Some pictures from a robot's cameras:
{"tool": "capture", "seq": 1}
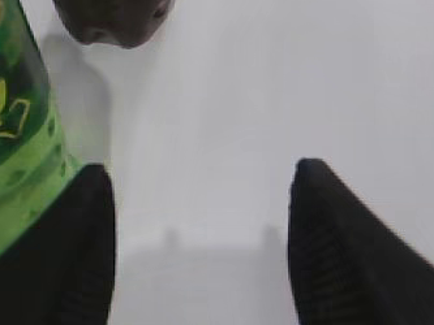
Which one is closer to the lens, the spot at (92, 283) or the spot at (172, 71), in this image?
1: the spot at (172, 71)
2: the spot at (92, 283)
2: the spot at (92, 283)
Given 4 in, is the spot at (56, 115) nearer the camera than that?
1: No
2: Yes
1: No
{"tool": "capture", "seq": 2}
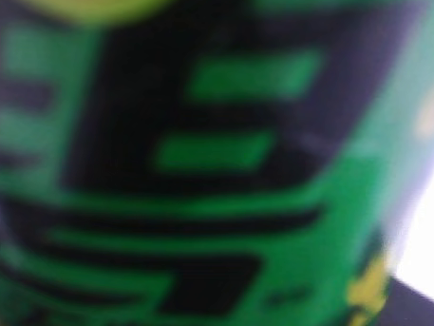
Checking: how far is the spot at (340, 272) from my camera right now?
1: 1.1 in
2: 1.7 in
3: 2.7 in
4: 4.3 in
3: 2.7 in
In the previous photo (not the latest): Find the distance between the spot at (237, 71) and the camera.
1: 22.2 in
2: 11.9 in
2: 11.9 in
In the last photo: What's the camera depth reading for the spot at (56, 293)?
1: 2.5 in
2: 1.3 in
1: 2.5 in
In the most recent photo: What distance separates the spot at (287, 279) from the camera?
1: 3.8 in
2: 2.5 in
2: 2.5 in
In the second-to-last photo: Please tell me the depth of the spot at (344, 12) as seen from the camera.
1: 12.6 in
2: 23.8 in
1: 12.6 in
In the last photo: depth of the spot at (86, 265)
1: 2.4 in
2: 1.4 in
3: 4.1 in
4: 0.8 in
1: 2.4 in
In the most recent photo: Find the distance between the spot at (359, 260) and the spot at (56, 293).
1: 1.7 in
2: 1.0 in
1: 1.7 in
